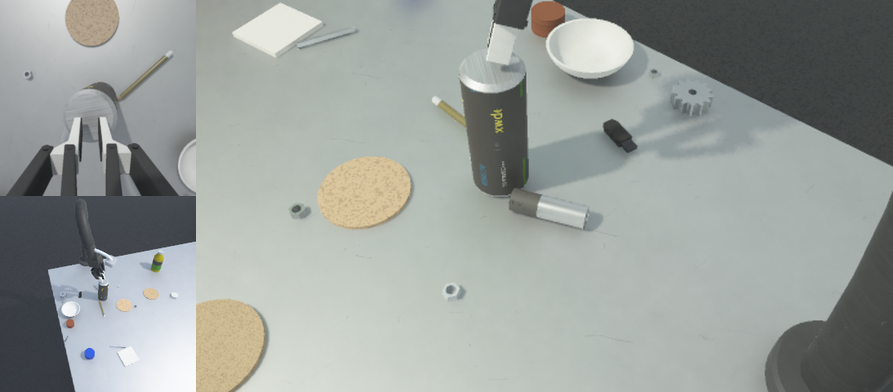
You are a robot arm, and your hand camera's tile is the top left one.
### What's the camera depth reading for the pen near column 146, row 75 in centimetres? No need to be exact.
28 cm

### Less than 40 cm between the lens and the can near column 92, row 109?
yes

### Taking depth into account, what's the distance between the coaster near column 92, row 17 and the can near column 92, row 109 in centimetres? No need to be exact.
18 cm

### The point at column 142, row 48 — depth in centimetres? No need to be exact.
28 cm

